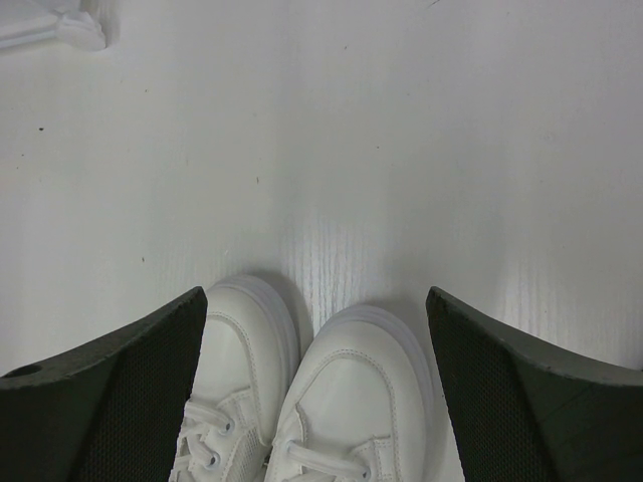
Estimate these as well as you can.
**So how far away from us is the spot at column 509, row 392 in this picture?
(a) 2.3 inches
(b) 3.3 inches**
b

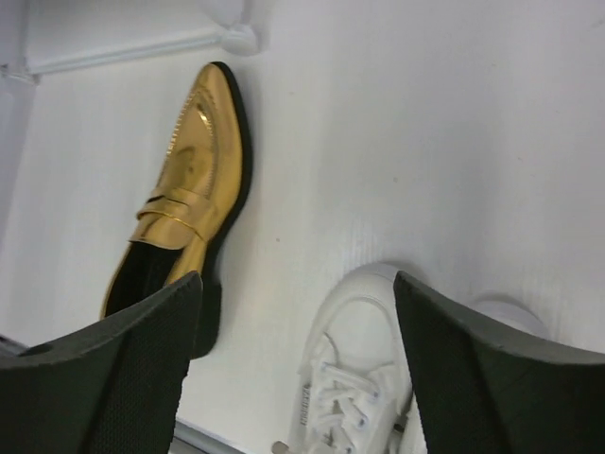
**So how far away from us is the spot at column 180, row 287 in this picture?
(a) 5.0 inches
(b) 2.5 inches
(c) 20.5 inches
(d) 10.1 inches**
a

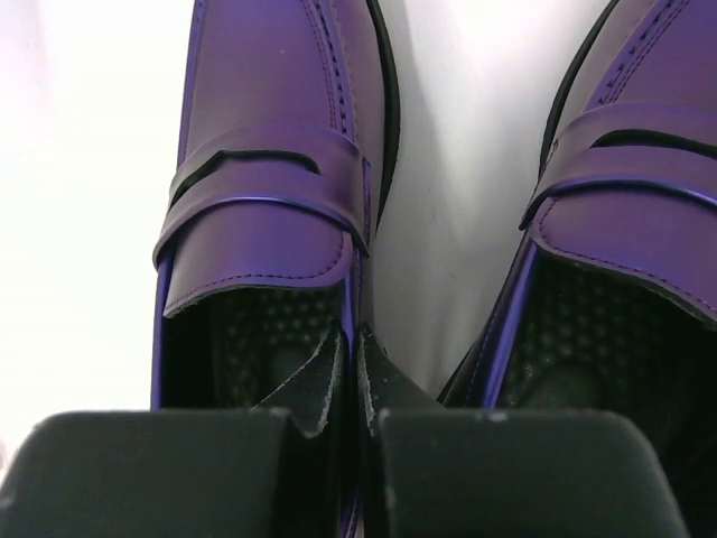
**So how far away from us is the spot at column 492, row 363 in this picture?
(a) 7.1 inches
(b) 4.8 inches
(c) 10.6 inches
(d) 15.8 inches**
b

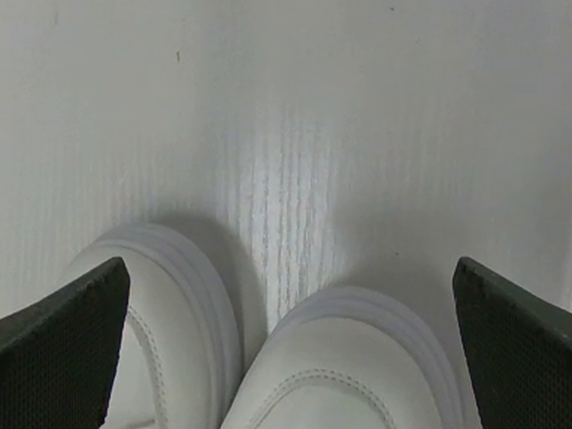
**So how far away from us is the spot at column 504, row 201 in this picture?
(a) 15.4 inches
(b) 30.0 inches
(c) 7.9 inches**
c

